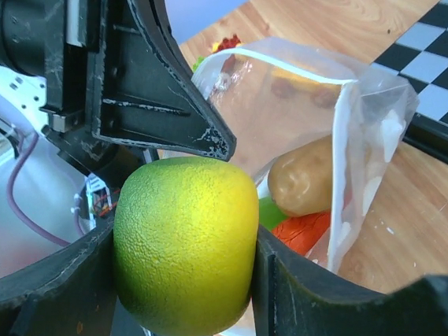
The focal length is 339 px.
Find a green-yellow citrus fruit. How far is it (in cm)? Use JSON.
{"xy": [184, 242], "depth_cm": 10.4}
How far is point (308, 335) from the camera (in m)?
0.06
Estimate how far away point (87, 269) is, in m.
0.10
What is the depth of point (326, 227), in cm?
30.8
